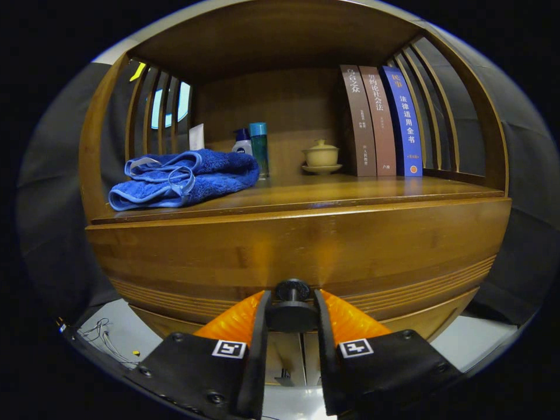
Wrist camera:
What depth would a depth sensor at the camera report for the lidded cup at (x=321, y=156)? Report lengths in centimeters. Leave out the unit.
36.5
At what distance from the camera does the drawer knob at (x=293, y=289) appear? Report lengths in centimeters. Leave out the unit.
13.1
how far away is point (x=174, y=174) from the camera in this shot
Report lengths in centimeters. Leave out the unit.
19.3
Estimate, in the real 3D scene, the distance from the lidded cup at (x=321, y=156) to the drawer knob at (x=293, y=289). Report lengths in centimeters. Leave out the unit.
31.1
